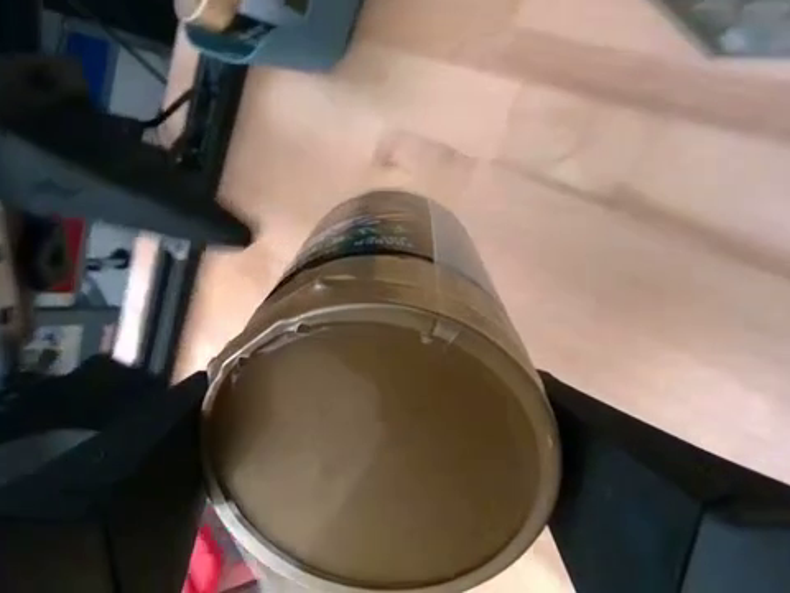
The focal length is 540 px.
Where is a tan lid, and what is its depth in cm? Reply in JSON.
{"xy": [382, 462], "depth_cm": 8.7}
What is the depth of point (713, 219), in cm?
23.6
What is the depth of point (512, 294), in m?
0.31
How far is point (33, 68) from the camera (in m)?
0.14
